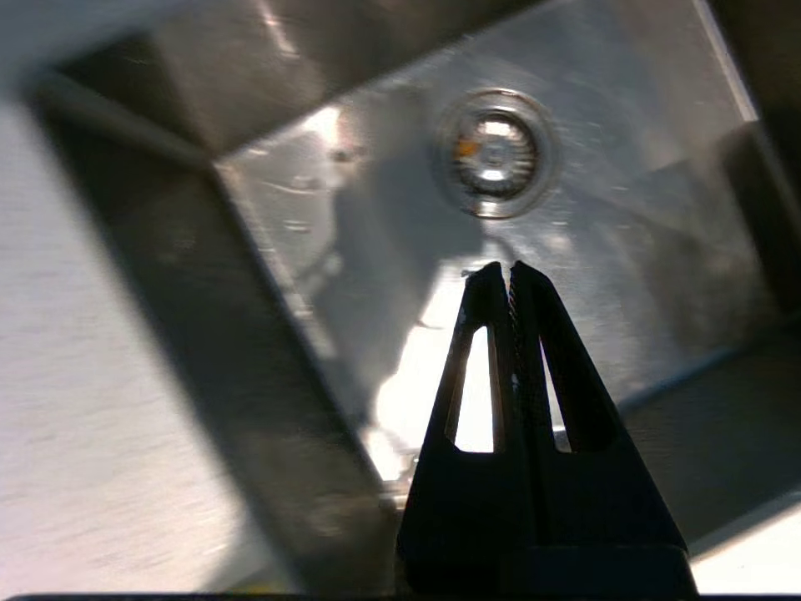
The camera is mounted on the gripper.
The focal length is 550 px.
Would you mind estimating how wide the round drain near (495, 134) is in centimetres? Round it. approx. 11 centimeters
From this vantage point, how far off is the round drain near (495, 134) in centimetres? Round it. approx. 49 centimeters
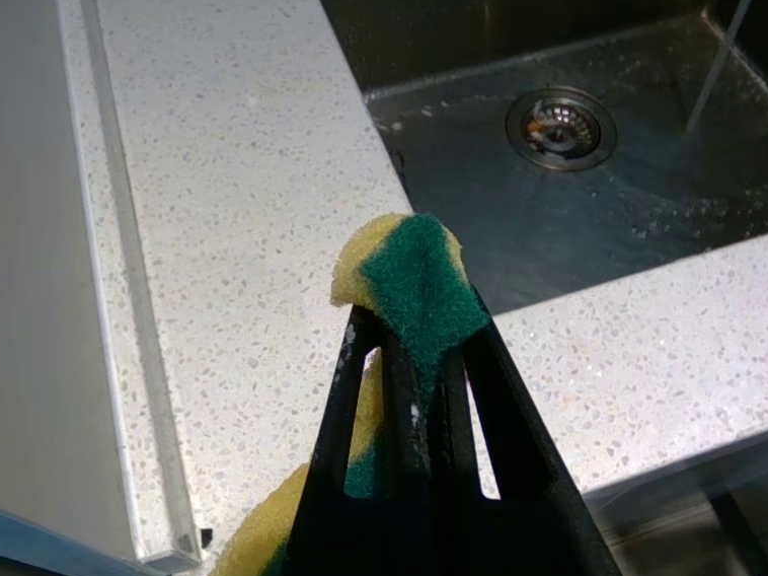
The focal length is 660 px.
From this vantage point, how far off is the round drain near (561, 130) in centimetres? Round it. approx. 68 centimeters
